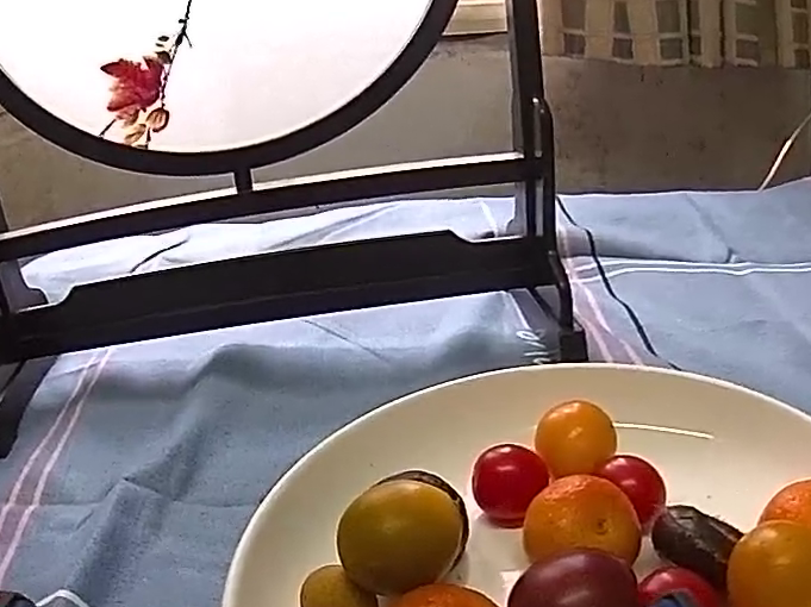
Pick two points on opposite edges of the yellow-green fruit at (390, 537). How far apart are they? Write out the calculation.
Actual size ~ 4.1 cm
Edges: (340, 557), (459, 512)
Size in pixels = sqrt((459 - 340)**2 + (557 - 512)**2) = 127 px
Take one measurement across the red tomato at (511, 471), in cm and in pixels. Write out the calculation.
Actual size ~ 3.1 cm
Edges: (484, 513), (528, 447)
Size in pixels = sqrt((528 - 484)**2 + (513 - 447)**2) = 79 px
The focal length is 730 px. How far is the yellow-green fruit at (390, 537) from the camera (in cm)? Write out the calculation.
Distance from the camera = focal length * actual size / size in pixels = 730 * 4.1 / 127 = 23.6 cm
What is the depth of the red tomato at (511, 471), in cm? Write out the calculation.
Distance from the camera = focal length * actual size / size in pixels = 730 * 3.1 / 79 = 28.6 cm
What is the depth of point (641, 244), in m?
0.528
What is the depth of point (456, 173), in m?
0.402
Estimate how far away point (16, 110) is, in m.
0.359
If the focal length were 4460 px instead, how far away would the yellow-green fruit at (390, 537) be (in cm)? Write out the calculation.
Distance from the camera = focal length * actual size / size in pixels = 4460 * 4.1 / 127 = 144.0 cm
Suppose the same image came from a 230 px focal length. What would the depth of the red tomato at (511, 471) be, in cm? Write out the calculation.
Distance from the camera = focal length * actual size / size in pixels = 230 * 3.1 / 79 = 9.0 cm
